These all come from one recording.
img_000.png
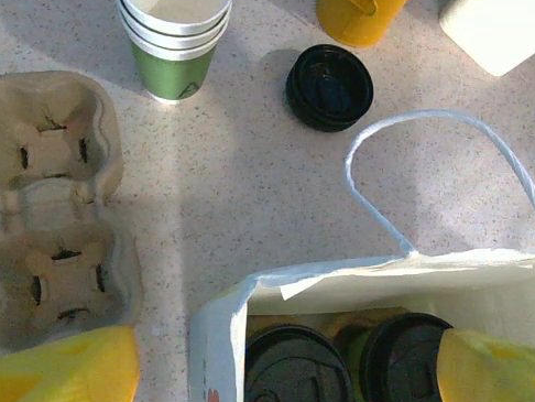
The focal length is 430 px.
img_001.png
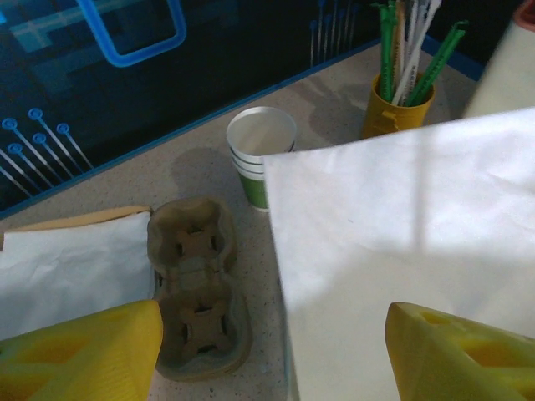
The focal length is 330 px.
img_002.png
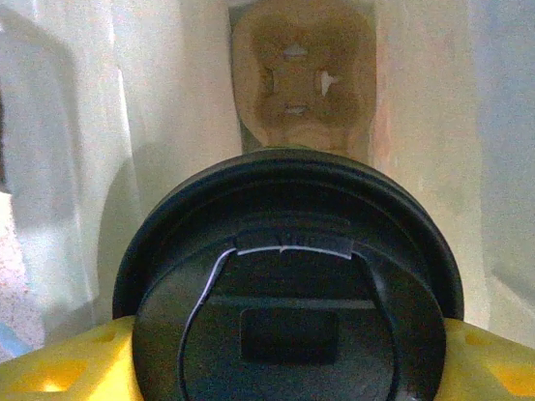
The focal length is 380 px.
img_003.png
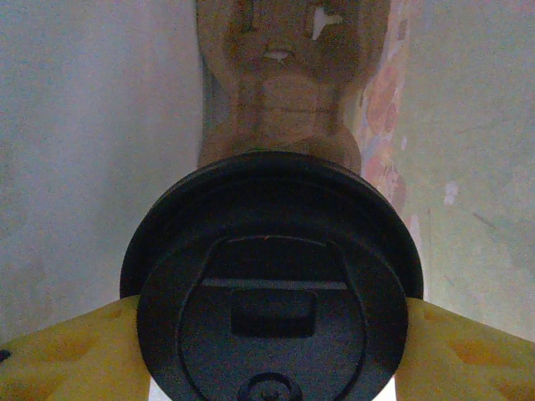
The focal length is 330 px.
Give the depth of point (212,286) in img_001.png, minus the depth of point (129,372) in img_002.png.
29.4 centimeters

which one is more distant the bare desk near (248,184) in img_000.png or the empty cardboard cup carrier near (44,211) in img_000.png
the bare desk

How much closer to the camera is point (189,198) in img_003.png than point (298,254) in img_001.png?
8.4 centimeters

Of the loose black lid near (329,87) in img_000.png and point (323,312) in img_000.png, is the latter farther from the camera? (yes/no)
no

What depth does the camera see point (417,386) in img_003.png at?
7.5 centimeters

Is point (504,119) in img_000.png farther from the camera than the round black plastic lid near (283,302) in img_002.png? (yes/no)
yes

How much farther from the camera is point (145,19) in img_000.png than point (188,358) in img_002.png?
22.2 centimeters

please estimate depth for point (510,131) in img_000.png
52.9 centimeters

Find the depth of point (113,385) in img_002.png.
7.0 centimeters

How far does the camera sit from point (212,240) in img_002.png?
7.3 centimeters

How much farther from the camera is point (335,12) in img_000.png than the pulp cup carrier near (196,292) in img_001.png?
10.6 centimeters

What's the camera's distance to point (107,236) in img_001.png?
45.7 centimeters

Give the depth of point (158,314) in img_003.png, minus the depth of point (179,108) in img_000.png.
-36.2 centimeters

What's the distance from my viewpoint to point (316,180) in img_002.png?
8.6 centimeters

